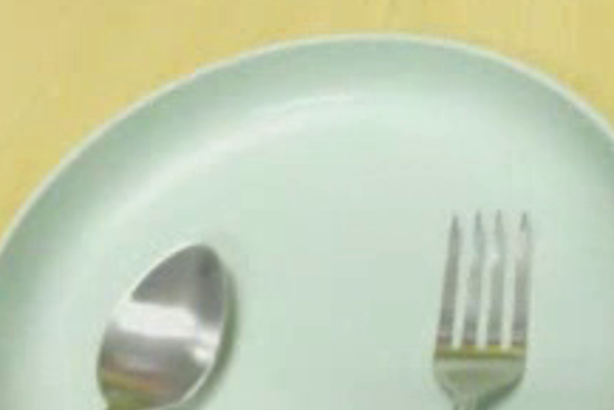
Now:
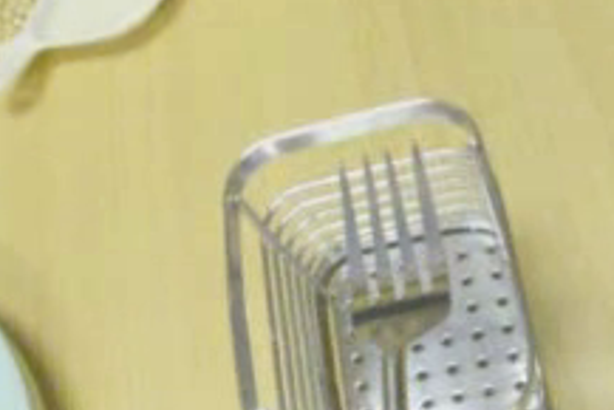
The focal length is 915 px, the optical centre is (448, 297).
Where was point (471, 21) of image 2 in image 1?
out of view
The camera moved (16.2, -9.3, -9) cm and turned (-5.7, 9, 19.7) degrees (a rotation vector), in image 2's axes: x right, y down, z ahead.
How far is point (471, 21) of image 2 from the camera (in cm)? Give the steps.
Same point in image 1: out of view, so can't triangulate
Depth ≈ 38.3 cm
